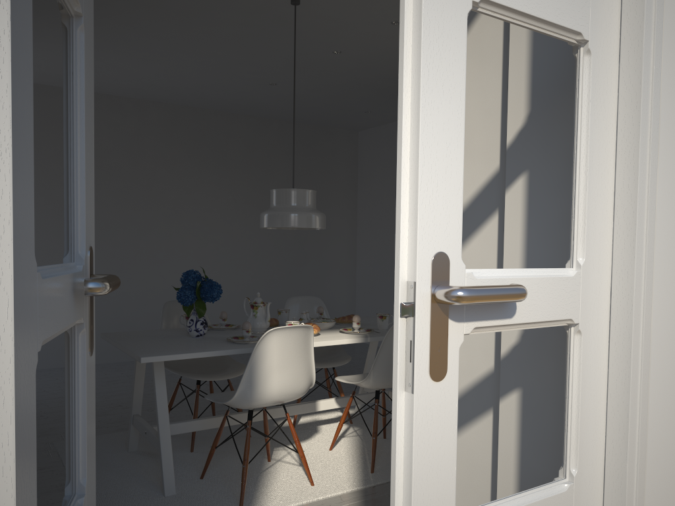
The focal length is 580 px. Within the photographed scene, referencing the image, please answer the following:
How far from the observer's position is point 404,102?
949mm

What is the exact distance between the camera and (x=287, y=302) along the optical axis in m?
4.07

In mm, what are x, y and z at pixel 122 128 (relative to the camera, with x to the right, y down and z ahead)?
(-2068, -1418, 5631)

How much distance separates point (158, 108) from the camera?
5.81 m

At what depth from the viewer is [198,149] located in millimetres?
6047

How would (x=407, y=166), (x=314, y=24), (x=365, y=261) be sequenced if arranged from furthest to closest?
1. (x=365, y=261)
2. (x=314, y=24)
3. (x=407, y=166)

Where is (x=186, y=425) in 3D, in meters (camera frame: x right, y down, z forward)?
(-0.78, 0.77, 3.03)

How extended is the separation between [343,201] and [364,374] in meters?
3.97

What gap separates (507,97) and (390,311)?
5.13 metres

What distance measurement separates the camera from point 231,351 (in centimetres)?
272

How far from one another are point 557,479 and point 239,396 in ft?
5.25

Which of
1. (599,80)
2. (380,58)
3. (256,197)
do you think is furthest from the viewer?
(256,197)

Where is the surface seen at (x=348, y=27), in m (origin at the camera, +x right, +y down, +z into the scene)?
(0.07, -1.61, 3.78)

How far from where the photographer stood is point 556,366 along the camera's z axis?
1444 mm

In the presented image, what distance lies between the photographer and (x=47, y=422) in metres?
3.74

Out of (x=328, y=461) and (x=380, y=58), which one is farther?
(x=380, y=58)

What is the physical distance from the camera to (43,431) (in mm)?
3558

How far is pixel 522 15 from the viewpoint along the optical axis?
3.50ft

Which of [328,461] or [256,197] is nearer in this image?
[328,461]

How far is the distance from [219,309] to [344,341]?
11.3ft

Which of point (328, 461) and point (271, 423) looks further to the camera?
point (271, 423)

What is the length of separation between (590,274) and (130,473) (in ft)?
8.22

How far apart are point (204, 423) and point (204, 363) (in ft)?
1.99
